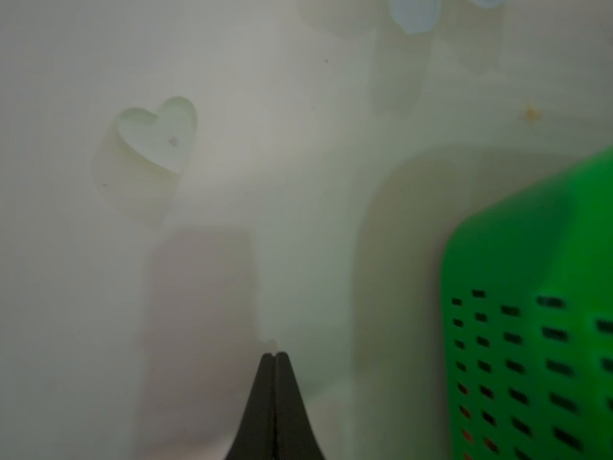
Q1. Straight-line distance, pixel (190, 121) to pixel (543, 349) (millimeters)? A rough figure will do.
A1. around 149 mm

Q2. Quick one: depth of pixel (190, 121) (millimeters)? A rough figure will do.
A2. around 113 mm

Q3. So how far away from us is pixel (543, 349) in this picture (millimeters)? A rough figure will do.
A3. around 85 mm

